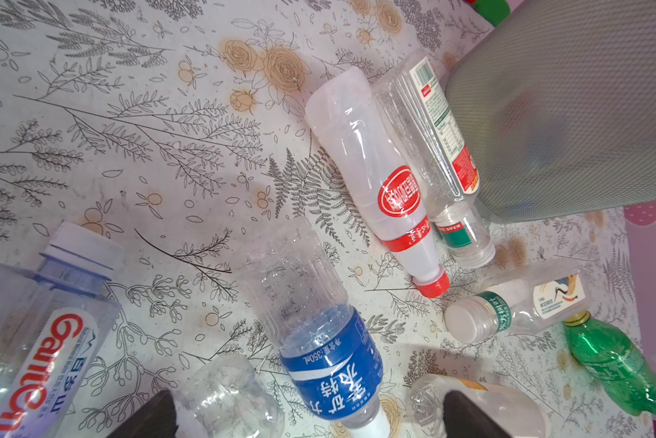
Operator: If the image is turned a quarter turn counterclockwise, does the Ganten bottle @ (13, 355) end up lower or higher than the blue-labelled bottle @ (328, 355)? Format: JSON
Robot: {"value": "lower"}
Operator: If the only one of the Ganten bottle @ (13, 355) and the blue-labelled bottle @ (328, 355) left unmoved is the one nearest the lens, is the Ganten bottle @ (13, 355) left unmoved? Format: JSON
Robot: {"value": "yes"}
Operator: If the Ganten bottle @ (13, 355) and the blue-labelled bottle @ (328, 355) swapped places, would the Ganten bottle @ (13, 355) end up farther from the camera than it is now? Format: JSON
Robot: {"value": "yes"}
Operator: To correct an aim that landed on the blue-labelled bottle @ (328, 355) when the Ganten bottle @ (13, 355) was the target, which way in the image should it move, right or left? Format: JSON
Robot: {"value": "left"}
